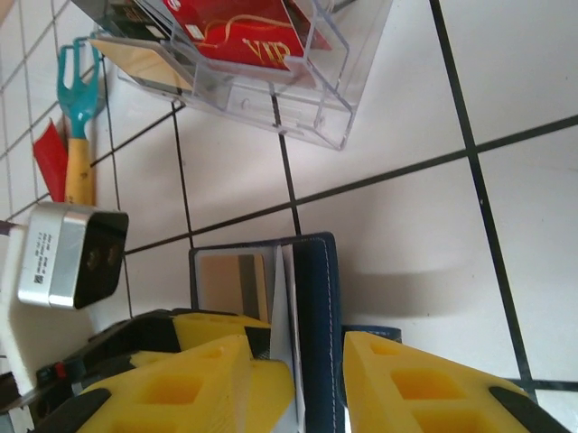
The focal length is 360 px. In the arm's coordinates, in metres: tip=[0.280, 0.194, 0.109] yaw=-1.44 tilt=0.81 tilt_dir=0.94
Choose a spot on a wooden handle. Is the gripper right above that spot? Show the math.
Wooden handle: at (79, 191)
Going straight down, the gripper lands at: (420, 299)
Gap right in the picture ≈ -0.316 m
Gap up in the picture ≈ 0.081 m
Picture right, in the arm's axes = (cos(yaw), sin(yaw)) = (cos(-1.44), sin(-1.44)) = (0.130, -0.991)
Picture up, in the arm's axes = (-sin(yaw), cos(yaw)) = (0.991, 0.130)
Move = gap right · picture right + gap up · picture up = -0.316 · (0.130, -0.991) + 0.081 · (0.991, 0.130) = (0.039, 0.324) m
Target = tip + move = (0.280, 0.194) + (0.039, 0.324) = (0.319, 0.518) m
Length of the move = √(0.039² + 0.324²) = 0.326 m
Lined up (within 0.02 m)? 0.326 ≥ 0.02, so no
